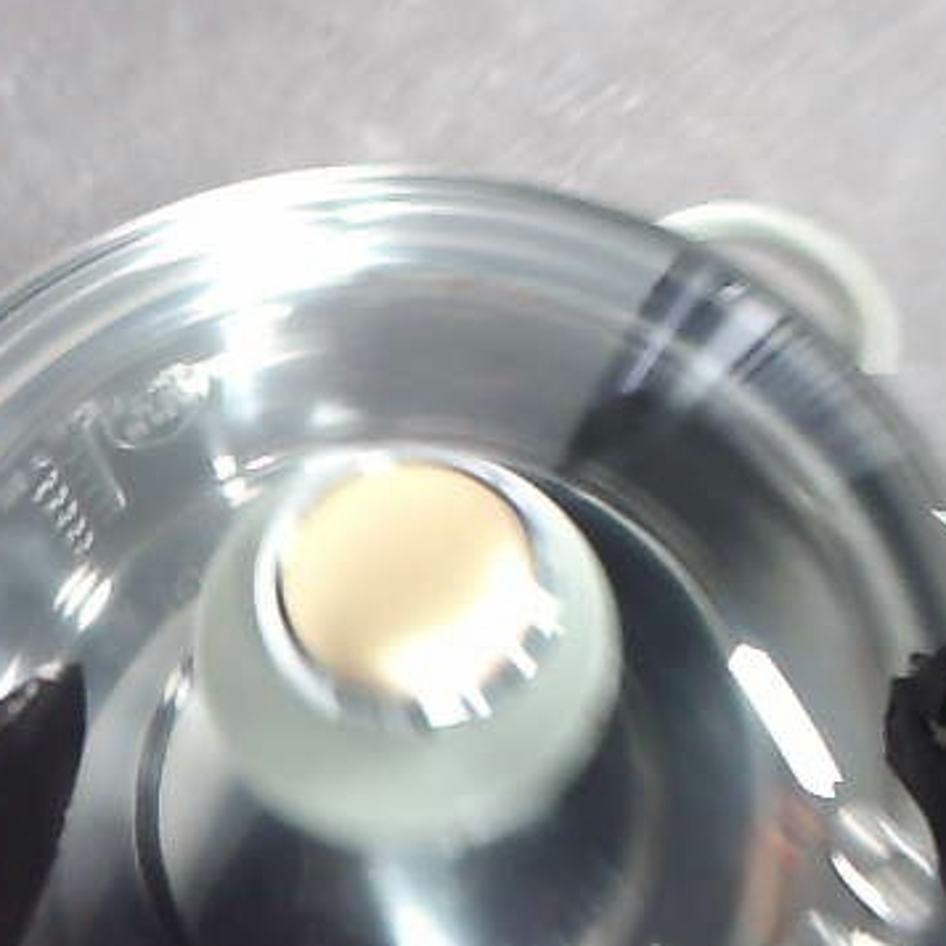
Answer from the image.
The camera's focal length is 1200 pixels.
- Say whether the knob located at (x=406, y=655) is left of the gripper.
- Yes
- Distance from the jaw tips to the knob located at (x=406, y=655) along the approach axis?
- 4.7 cm
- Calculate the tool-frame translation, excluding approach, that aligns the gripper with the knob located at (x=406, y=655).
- Left 1.3 cm, down 2.1 cm
